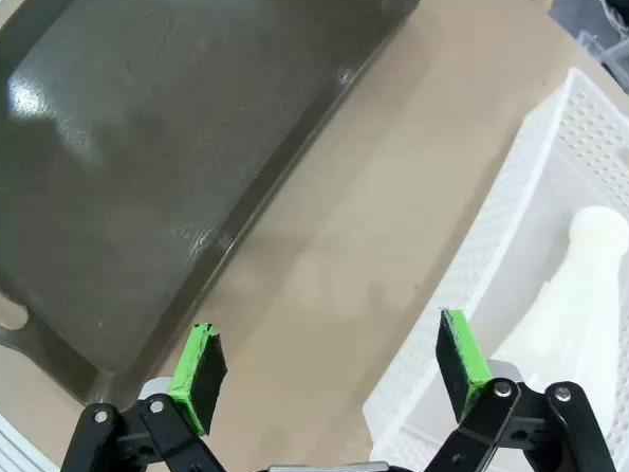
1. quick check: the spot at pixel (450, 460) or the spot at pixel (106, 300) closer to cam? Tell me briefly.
The spot at pixel (450, 460) is closer.
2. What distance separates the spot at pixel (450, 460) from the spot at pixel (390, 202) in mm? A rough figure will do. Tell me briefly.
207 millimeters or so.
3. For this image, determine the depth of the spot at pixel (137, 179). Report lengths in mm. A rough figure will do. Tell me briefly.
It's roughly 238 millimeters from the lens.
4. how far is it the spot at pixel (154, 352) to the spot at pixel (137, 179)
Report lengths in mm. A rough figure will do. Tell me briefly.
Around 116 millimeters, point to point.
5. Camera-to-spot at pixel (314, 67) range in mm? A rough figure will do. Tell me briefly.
259 millimeters, roughly.
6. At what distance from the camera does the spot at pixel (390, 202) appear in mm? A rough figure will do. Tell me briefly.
Approximately 260 millimeters.
